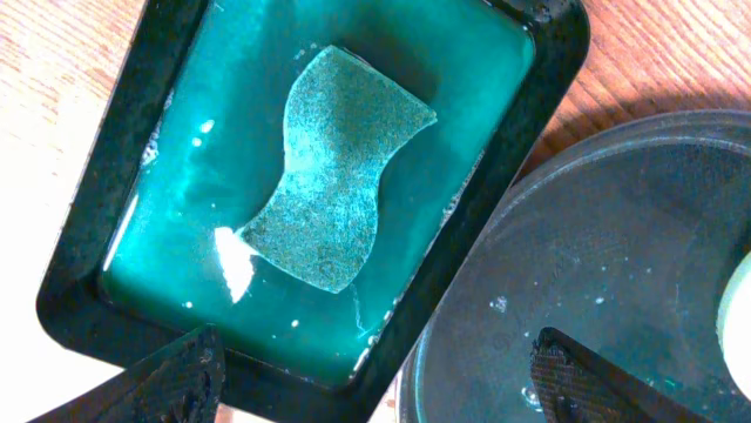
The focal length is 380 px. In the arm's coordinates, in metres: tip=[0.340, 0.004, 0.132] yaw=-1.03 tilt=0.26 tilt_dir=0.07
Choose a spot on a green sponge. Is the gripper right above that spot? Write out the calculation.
Green sponge: pixel (330, 201)
Going straight down, the gripper lands at: (350, 216)
Offset right in the picture ≈ -0.011 m
Offset up in the picture ≈ 0.010 m
Picture right, in the arm's axes = (cos(yaw), sin(yaw)) = (cos(-1.03), sin(-1.03)) = (0.515, -0.857)
Picture up, in the arm's axes = (-sin(yaw), cos(yaw)) = (0.857, 0.515)
Move = offset right × picture right + offset up × picture up = -0.011 × (0.515, -0.857) + 0.010 × (0.857, 0.515) = (0.003, 0.015) m
Goal = tip + move = (0.340, 0.004) + (0.003, 0.015) = (0.343, 0.019) m
Distance to move = √(0.003² + 0.015²) = 0.015 m
Lined up (within 0.02 m)? 0.015 < 0.02, so yes
